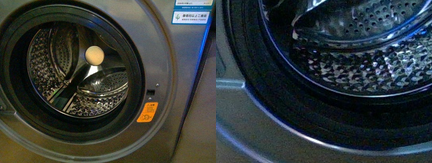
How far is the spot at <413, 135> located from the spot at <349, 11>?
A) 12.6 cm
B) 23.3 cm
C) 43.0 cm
C) 43.0 cm
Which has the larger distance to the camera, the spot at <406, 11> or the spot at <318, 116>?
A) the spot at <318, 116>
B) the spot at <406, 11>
B) the spot at <406, 11>
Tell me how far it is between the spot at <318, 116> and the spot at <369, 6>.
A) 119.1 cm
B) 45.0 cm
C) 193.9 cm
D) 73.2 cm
B) 45.0 cm
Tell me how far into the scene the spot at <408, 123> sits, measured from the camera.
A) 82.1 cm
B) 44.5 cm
B) 44.5 cm
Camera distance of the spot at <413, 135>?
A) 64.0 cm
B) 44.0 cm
B) 44.0 cm
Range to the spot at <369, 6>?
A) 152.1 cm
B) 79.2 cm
B) 79.2 cm
